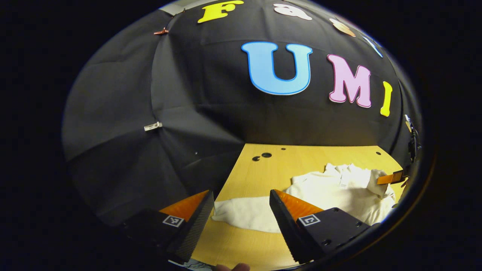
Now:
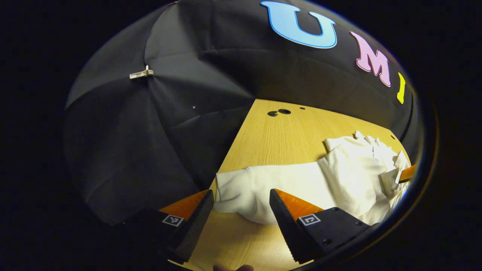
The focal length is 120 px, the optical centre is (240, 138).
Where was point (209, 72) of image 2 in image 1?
[206, 124]
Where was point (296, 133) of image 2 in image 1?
[271, 173]
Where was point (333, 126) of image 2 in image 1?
[306, 162]
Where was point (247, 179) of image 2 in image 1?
[231, 205]
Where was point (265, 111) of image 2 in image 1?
[250, 156]
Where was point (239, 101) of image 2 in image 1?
[232, 146]
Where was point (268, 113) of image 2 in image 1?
[252, 159]
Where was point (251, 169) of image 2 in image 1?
[233, 200]
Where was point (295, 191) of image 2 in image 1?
[259, 213]
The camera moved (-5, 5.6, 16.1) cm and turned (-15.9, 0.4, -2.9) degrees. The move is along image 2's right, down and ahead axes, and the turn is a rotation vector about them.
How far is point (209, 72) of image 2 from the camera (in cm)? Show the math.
Match in image 1: (206, 124)
Lens distortion: too large to triangulate
Estimated depth ≈ 44.3 cm
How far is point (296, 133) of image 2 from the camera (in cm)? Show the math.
Match in image 1: (271, 173)
Lens distortion: too large to triangulate
Estimated depth ≈ 33.7 cm
